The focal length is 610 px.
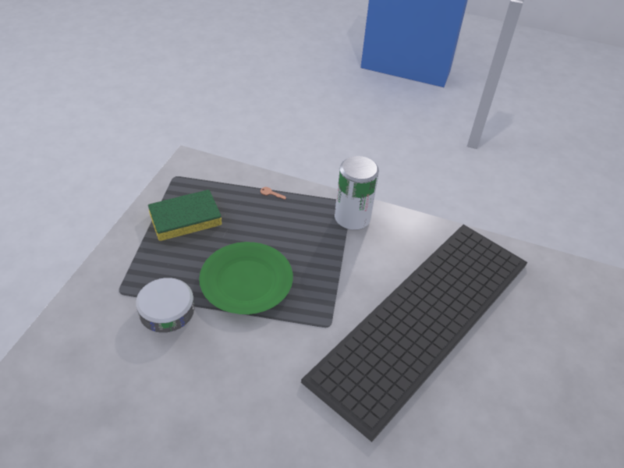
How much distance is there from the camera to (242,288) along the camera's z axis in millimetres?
980

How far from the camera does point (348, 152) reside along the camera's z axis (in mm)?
2673

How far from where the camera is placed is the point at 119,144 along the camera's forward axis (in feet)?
8.632

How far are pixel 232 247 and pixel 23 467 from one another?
441 millimetres

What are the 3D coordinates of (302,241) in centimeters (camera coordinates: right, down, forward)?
(-1.7, 1.3, 106.3)

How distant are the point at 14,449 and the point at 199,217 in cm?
45.1

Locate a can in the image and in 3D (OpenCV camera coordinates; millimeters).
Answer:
(356, 192), at (74, -70, 1017)

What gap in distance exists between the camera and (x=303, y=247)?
3.456 ft

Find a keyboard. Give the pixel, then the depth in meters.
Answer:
(413,331), 0.927 meters

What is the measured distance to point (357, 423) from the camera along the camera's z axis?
82.3 centimetres

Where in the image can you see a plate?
[246, 278]

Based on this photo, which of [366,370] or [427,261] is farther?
[427,261]

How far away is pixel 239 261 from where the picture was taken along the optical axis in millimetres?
1019

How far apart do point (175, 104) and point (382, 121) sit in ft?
3.189

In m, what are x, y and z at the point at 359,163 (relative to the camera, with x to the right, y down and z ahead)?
(0.081, -0.119, 1.027)

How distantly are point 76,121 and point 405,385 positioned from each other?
2327 mm

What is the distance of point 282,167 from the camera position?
101.68 inches

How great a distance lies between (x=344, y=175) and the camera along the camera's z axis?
3.309 feet

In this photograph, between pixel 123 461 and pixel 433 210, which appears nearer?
pixel 123 461
